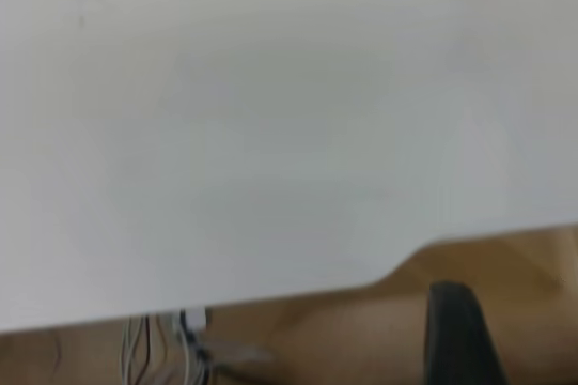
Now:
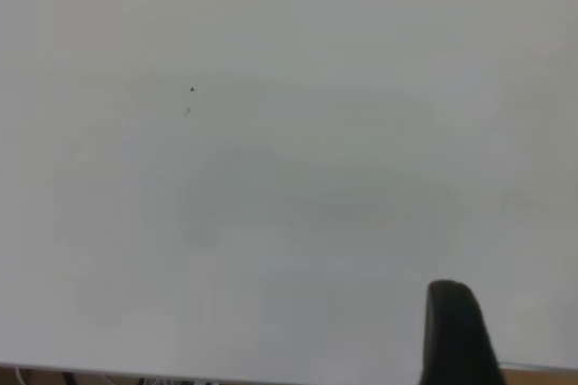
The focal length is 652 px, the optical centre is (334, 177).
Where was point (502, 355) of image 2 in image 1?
[462, 231]
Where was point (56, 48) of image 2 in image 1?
out of view
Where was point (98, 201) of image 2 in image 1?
[9, 151]
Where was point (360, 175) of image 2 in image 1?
[288, 70]
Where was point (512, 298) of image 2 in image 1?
[464, 172]
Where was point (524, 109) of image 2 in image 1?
out of view
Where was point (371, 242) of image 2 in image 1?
[312, 141]
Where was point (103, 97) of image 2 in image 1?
out of view
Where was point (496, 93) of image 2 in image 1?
out of view
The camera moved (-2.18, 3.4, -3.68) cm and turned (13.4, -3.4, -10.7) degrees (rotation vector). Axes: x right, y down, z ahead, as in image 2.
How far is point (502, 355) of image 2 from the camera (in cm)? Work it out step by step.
In image 1: (462, 231)
Lens distortion: small
Corrected for the turn = (462, 231) rotated by (-13.4, 3.4, 10.7) degrees = (483, 420)
Disparity in y = 420 − 355 = 65 px
Pixels from centre = 420 − 177 = 243 px
Depth = (focal length × move down − pixels from centre × move ahead) ÷ disparity = (652 × 3.4 − 243 × (-3.68)) ÷ 65 = (2216.8 − (-894.24)) ÷ 65 = 3111.04 ÷ 65 = 47.9 cm
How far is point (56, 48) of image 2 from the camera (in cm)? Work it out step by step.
In image 1: out of view, so can't triangulate
Depth by eye ≈ 58.8 cm
